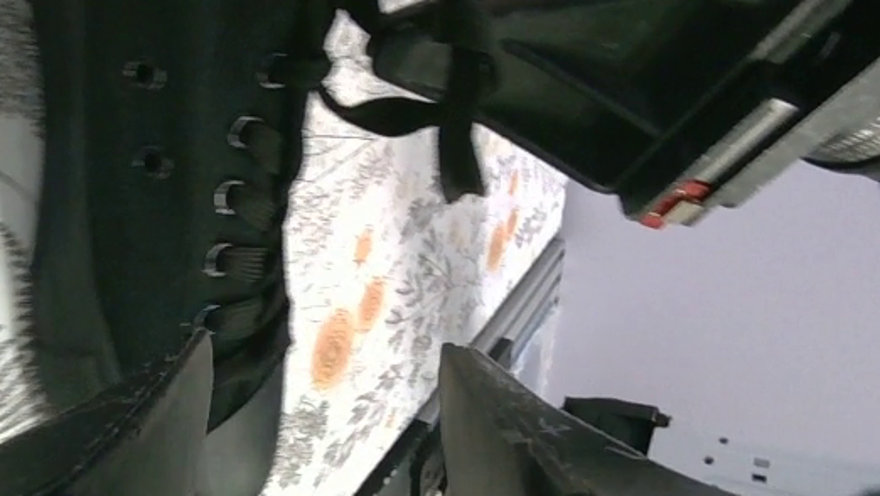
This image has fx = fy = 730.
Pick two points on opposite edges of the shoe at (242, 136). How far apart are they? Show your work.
True size: about 11.6 cm
Opposite edges: (43, 197), (488, 61)
Size in the image = sqrt((488 - 43)^2 + (197 - 61)^2) = 465 px
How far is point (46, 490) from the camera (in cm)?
7.4
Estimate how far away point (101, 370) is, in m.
0.185
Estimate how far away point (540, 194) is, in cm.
67.8
